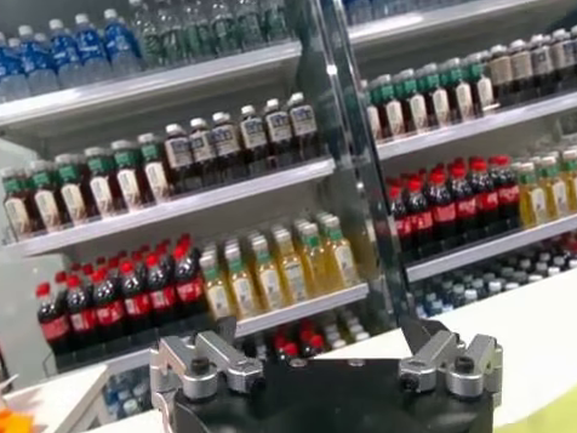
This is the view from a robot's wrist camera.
Is the spot at x=498, y=315 or is the spot at x=540, y=170 the farther one from the camera? spot at x=540, y=170
Is the distance from the camera to the spot at x=493, y=305 greater than the distance to the spot at x=166, y=44? Nope
72 cm — is the spot at x=189, y=200 closer than that to the camera? Nope
How much is the distance from the spot at x=166, y=44 to the spot at x=498, y=315 in centimeters? Just the number. 103.1
Find the distance between the spot at x=106, y=318 and the camera. [centimeters] Just the number. 104.0
Could you work out the distance between the spot at x=189, y=200 and the spot at x=540, y=170 in centimeters? Just the number. 104.0
